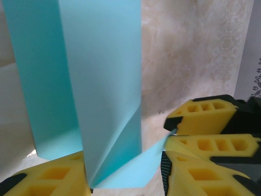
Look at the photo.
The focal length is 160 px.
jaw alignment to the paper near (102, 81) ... Left 0.8 inches, then up 1.3 inches.
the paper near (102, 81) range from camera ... 4.6 inches.
